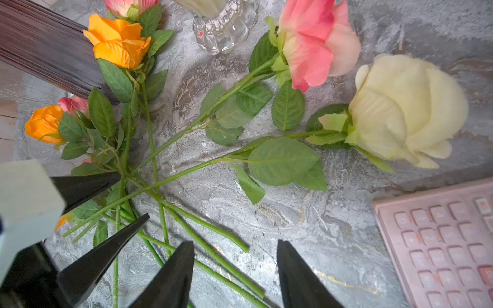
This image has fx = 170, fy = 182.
(1) If the arms must not cross, with one working from the image's left and the other from its right, which object goes to the right arm, the pink rose at x=322, y=46 or the pink calculator at x=435, y=226?
a. the pink rose
b. the pink calculator
Solution: b.
(2) Looking at a see-through print of this image from the printed side, is the pink calculator at x=435, y=226 to the left or right of the pink rose at x=322, y=46?
a. right
b. left
Solution: a.
(3) If the two objects were slid sideways until they lined up along the camera's line of sight, which would be blocked from view, the orange rose at x=120, y=46 or the pink rose at x=322, y=46?
a. the orange rose
b. the pink rose
Solution: a.
(4) Viewed upside down, would the pink calculator at x=435, y=226 look higher in the photo than the pink rose at x=322, y=46?
a. no
b. yes
Solution: b.
(5) A scanner reads this picture one horizontal line at a time, beginning with the bottom line. Which of the pink rose at x=322, y=46 or the pink calculator at x=435, y=226 does it reach first?
a. the pink rose
b. the pink calculator
Solution: b.
(6) A vertical partition drawn in the image halfway between the green stem at x=267, y=64 and the orange rose at x=120, y=46 splits the picture in two. Which part holds the orange rose at x=120, y=46: right or left?
a. right
b. left
Solution: b.
